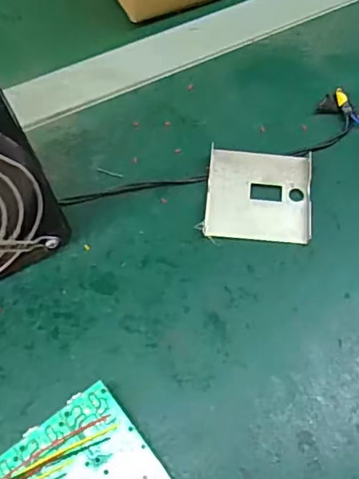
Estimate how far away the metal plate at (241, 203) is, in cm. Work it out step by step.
Endpoints: (205, 201), (311, 201)
Physical span ≈ 7.1 cm
Span in pixels = 311 − 205 = 106 px
Focal length ≈ 530 px
Distance from the camera = focal length × physical span / span in pixels = 530 × 7.1 / 106 = 35.5 cm
